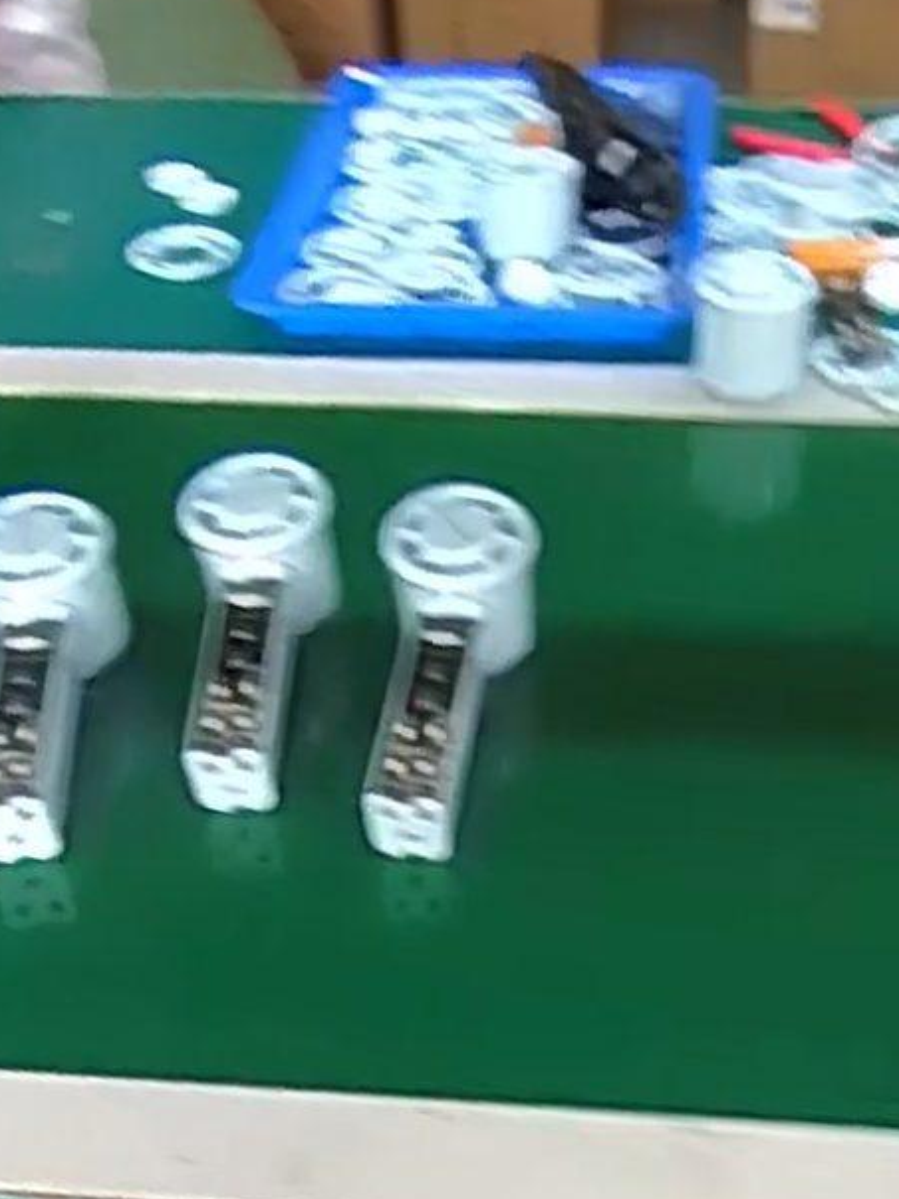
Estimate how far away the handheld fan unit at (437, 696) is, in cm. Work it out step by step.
Edges: (463, 481), (437, 863)
Physical size ~ 14.6 cm
Size in the image = sqrt((463 - 437)**2 + (863 - 481)**2) = 383 px
Focal length ~ 1580 px
Depth = focal length * physical size / size in the image = 1580 * 14.6 / 383 = 60.2 cm
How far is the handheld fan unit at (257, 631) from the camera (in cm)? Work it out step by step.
Edges: (257, 451), (264, 812)
Physical size ~ 14.4 cm
Size in the image = sqrt((264 - 257)**2 + (812 - 451)**2) = 361 px
Depth = focal length * physical size / size in the image = 1580 * 14.4 / 361 = 63.0 cm
